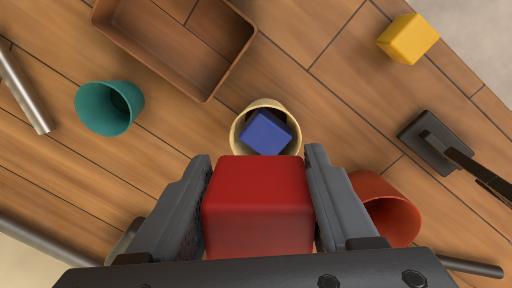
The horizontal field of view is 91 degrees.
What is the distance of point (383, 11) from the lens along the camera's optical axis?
34.4cm

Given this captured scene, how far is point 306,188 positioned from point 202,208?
0.047m

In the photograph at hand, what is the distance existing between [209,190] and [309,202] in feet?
0.147

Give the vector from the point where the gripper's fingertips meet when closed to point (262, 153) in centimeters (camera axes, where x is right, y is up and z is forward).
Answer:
(0.8, 0.2, 20.4)

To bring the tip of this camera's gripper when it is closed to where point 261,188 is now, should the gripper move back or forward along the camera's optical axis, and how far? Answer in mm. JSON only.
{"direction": "back", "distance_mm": 37}

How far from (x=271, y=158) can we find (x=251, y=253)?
0.167ft

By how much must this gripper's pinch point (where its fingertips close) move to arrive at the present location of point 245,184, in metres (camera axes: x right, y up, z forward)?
(-0.007, -0.004, -0.034)

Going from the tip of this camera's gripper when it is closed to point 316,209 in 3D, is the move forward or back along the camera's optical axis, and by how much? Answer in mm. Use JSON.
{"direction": "back", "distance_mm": 58}

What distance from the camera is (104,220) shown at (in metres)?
0.522

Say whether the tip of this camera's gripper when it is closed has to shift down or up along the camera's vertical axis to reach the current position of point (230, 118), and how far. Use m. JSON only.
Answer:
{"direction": "up", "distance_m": 0.057}

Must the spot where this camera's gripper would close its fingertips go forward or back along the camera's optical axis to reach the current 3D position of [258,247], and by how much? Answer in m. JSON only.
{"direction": "back", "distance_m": 0.041}

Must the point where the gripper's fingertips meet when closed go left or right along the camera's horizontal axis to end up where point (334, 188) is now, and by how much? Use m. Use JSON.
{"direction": "right", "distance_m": 0.030}

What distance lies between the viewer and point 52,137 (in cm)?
44.7

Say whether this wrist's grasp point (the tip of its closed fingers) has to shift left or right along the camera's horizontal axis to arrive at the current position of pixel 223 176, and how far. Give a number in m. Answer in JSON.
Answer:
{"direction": "left", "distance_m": 0.018}

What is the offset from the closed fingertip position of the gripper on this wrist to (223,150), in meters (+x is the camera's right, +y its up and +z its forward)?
(-0.058, 0.004, 0.290)

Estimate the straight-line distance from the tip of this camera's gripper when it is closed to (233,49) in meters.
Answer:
0.267

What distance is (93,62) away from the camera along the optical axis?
390mm

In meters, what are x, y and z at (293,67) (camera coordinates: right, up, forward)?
(0.056, 0.115, 0.380)

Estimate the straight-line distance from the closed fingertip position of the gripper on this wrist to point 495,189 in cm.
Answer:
26.9

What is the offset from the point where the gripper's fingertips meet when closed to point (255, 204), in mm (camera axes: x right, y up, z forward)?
(-2, -10, -47)
